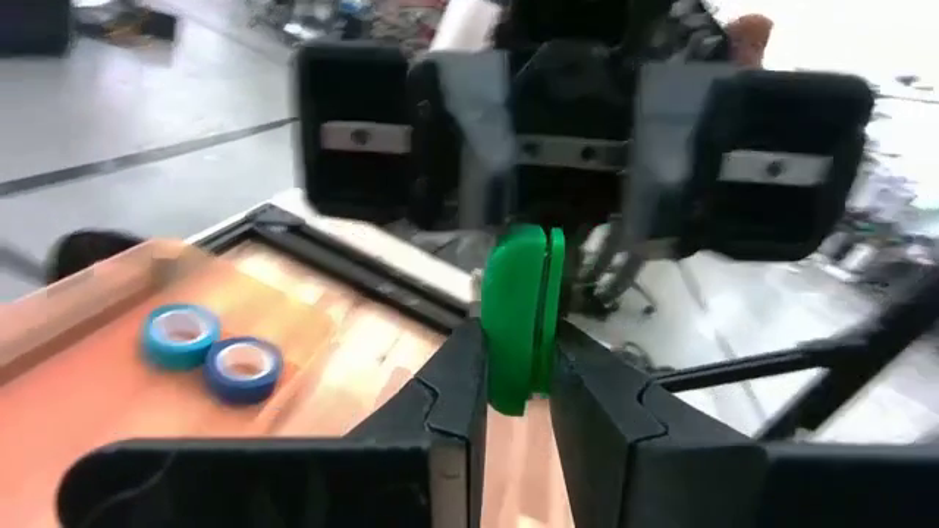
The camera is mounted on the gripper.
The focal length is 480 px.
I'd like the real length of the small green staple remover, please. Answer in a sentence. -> I make the small green staple remover about 4.0 cm.
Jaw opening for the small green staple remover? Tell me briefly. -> Best guess: 1.5 cm.
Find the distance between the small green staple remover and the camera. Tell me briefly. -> Around 9.4 cm.
